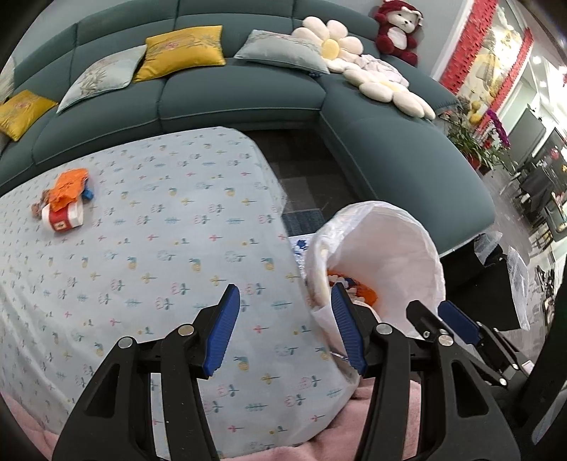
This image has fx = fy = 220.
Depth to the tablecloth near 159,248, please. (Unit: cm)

26.9cm

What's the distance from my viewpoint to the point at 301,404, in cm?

19.7cm

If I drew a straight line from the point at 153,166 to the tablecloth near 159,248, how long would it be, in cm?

17.9cm

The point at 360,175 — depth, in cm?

67.5cm

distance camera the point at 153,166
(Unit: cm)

34.6cm

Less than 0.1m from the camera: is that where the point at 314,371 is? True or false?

false

